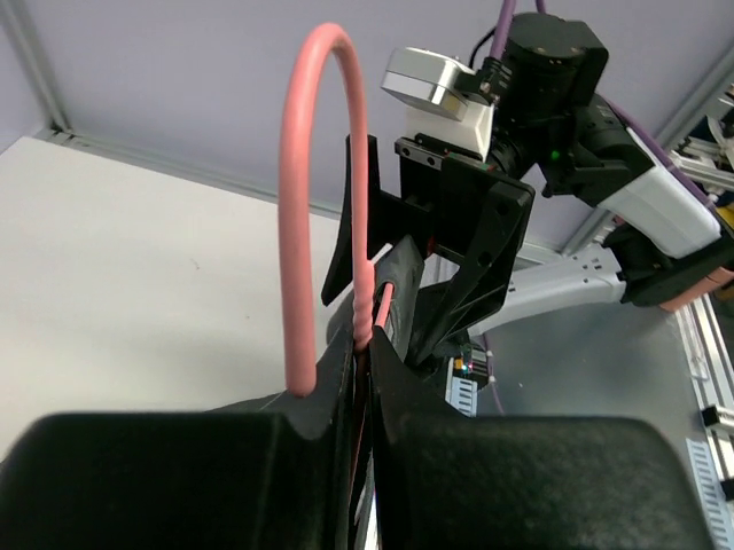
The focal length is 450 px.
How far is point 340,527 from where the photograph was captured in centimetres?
7.2

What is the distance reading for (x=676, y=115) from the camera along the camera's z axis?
0.63 m

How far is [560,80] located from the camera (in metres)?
0.28

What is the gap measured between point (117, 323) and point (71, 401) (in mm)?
117

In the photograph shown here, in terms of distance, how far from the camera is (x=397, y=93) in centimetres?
24.8

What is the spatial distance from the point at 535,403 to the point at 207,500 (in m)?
0.71

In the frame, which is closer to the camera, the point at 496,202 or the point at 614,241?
the point at 496,202

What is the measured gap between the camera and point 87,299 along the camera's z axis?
64.1 centimetres

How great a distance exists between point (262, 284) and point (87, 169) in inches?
15.49

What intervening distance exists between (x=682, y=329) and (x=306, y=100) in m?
0.95

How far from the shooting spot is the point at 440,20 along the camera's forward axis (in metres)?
0.60

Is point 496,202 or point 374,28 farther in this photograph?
point 374,28

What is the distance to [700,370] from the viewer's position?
2.503 ft

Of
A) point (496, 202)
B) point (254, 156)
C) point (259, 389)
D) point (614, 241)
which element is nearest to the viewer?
point (496, 202)

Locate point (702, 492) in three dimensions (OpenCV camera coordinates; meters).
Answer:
(0.479, 0.306, 0.635)

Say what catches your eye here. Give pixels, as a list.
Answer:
- thin salmon-pink wire hanger (296, 229)

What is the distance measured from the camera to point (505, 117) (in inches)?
12.16

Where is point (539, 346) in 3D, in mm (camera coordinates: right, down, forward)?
(281, 111, 732)
